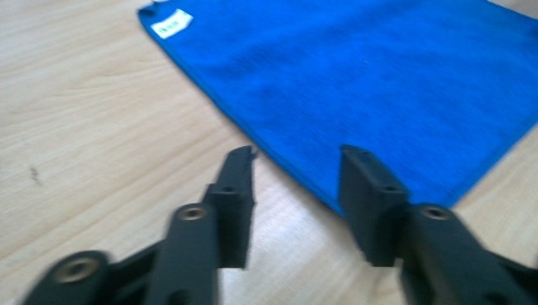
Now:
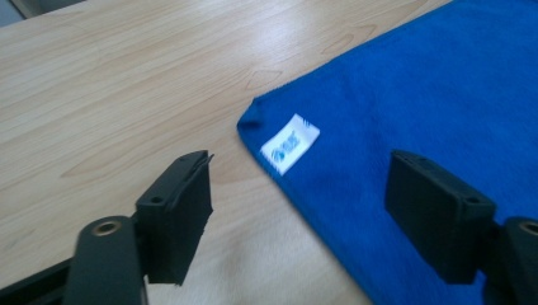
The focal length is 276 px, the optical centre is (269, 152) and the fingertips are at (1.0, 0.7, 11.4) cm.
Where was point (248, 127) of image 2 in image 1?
[145, 13]
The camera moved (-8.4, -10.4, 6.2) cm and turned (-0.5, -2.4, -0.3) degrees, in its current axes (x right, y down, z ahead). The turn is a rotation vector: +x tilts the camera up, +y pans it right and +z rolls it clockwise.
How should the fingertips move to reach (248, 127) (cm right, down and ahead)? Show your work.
Same point in image 1: (145, 13)
Lens distortion: small
With the camera's turn undone = (145, 13) rotated by (0.5, 2.4, 0.3) degrees = (159, 12)
Disparity in y = 12 − 127 = -115 px
Pixels from centre = 12 − 152 = -140 px
Depth = (focal length × move down − pixels from centre × move ahead) / disparity = (276 × (-10.4) − (-140) × 6.2) / (-115) = (-2870.4 − (-868)) / (-115) = -2002.4 / (-115) = 17.4 cm
Right of the camera = (x − centre x) × depth / focal length = (248 − 269) × 17.4 / 276 = -1.3 cm
Down from the camera = (y − centre y) × depth / focal length = (127 − 152) × 17.4 / 276 = -1.6 cm
Offset = (right, down, depth) − fingertips = (-1.3, -1.6, 17.4) − (1.0, 0.7, 11.4) = (-2.3, -2.3, 6.0) cm
Between the fingers? no
